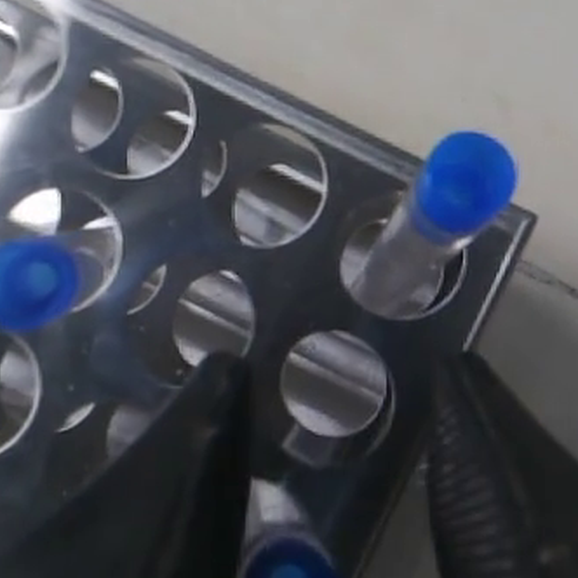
### Shifting the blue-capped tube at column 463, row 185 which way, left or right in the camera view, would widen the horizontal gap between it and the blue cap at column 26, row 281?
right

### If the aim is to nudge the blue cap at column 26, row 281 so it ends up nearer the blue-capped tube at column 463, row 185, should the gripper contact the blue cap at column 26, row 281 on its right or left side from the camera's perspective?
left

